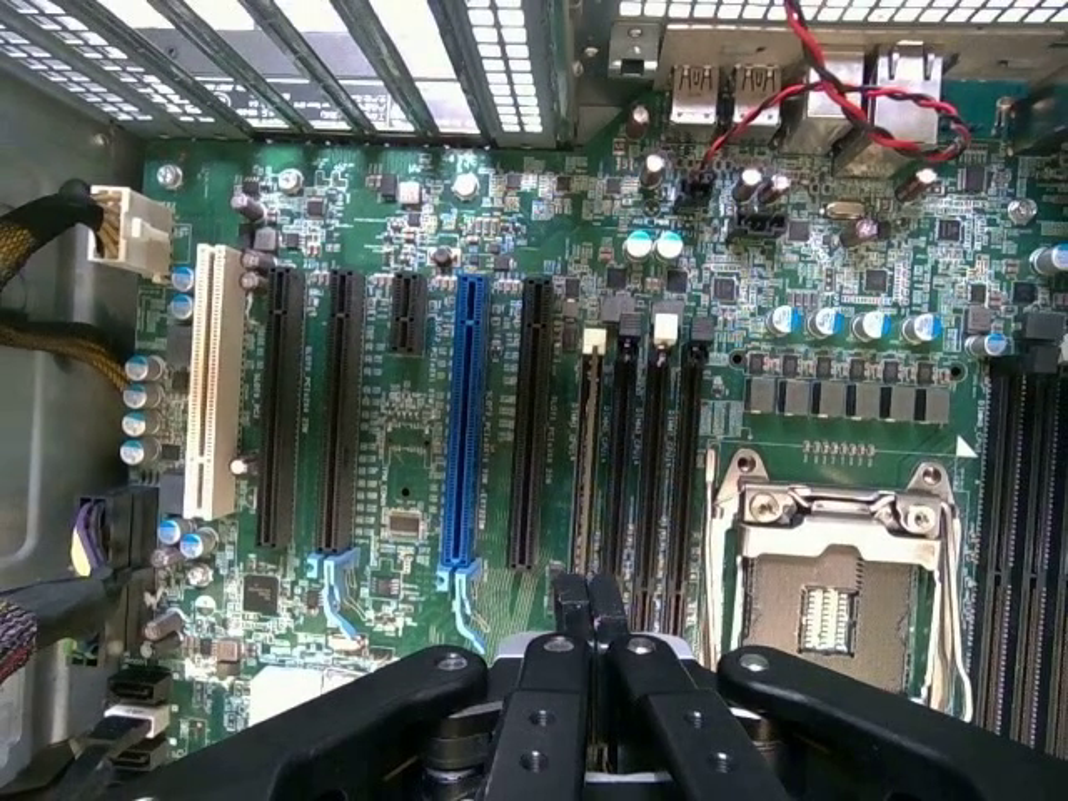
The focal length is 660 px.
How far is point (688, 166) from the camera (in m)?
0.204
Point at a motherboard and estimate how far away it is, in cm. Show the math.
Position in the image: (451, 379)
Edges: (130, 439), (990, 397)
Apparent span = √((990 − 130)² + (439 − 397)²) = 861 px
Real span ≈ 27.1 cm
Depth = focal length × real span ÷ apparent span = 660 × 27.1 ÷ 861 = 20.8 cm
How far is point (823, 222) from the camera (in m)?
0.202
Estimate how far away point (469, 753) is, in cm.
9.8
